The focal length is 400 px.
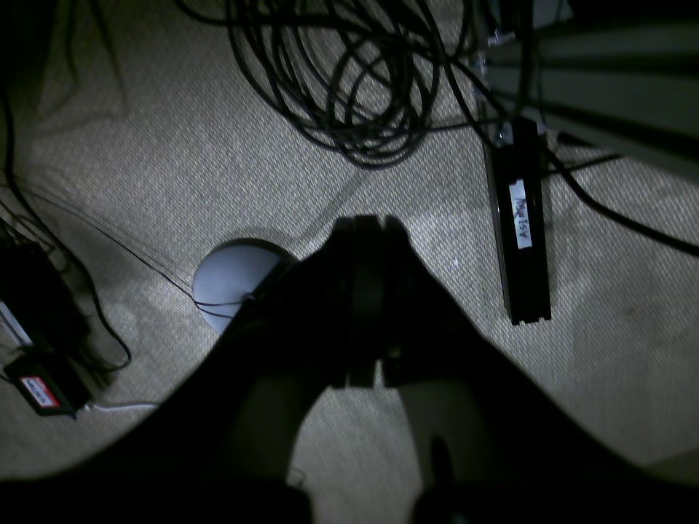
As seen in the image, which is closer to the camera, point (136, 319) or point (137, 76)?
point (137, 76)

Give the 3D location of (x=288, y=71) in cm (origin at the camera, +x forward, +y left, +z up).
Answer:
(56.3, 8.5, 26.8)

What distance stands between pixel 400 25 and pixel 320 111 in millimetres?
157

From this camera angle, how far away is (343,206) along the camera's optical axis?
0.651 meters

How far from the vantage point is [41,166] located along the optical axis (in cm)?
69.0

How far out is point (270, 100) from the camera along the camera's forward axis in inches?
22.98

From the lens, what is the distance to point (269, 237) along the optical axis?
27.30 inches

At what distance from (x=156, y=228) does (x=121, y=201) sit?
0.070m

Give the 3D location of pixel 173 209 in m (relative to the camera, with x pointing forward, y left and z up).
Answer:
(0.694, 0.300, 0.090)

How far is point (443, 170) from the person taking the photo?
596mm

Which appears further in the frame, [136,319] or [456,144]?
[136,319]

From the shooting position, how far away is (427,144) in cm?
58.1

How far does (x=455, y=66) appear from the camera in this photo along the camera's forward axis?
1.728 feet

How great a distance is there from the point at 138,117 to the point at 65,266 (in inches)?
13.93

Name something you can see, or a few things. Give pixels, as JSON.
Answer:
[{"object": "glossy black cable", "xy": [361, 156]}]

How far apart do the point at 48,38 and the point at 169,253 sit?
1.175 ft

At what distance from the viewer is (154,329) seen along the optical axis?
2.713 ft
